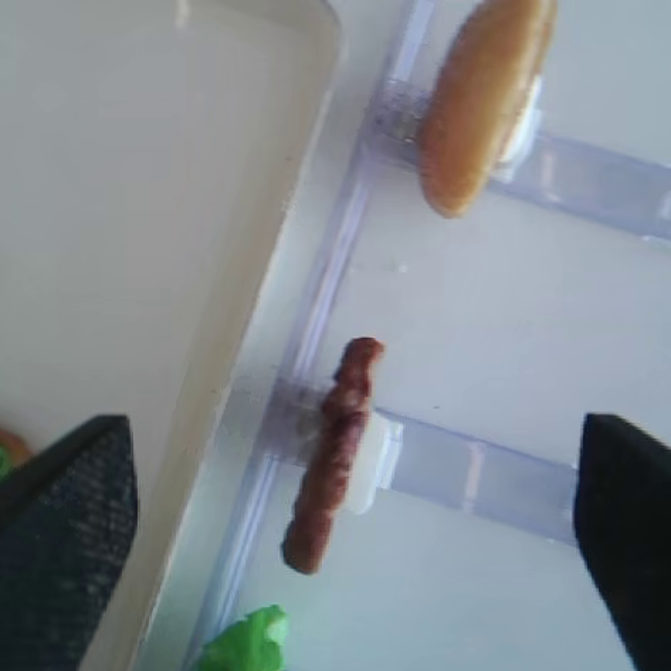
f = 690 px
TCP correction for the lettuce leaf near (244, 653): left: 1.8 in / down: 6.4 in
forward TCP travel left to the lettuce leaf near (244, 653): 4.2 in
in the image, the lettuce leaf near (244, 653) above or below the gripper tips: below
